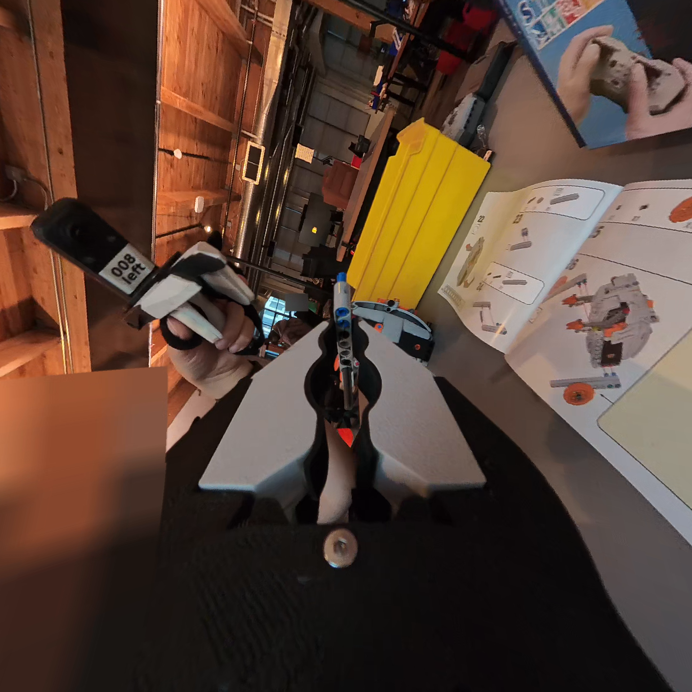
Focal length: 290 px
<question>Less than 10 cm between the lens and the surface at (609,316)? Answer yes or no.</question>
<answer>no</answer>
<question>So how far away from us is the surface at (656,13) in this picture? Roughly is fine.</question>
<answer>roughly 11 cm</answer>
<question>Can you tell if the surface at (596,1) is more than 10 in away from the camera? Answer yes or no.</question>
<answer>no</answer>
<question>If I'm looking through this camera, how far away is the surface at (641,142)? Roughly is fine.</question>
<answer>roughly 18 cm</answer>
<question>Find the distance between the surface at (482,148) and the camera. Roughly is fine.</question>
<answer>roughly 39 cm</answer>
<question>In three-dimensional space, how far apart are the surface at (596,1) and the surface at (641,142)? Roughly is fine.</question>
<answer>roughly 9 cm</answer>
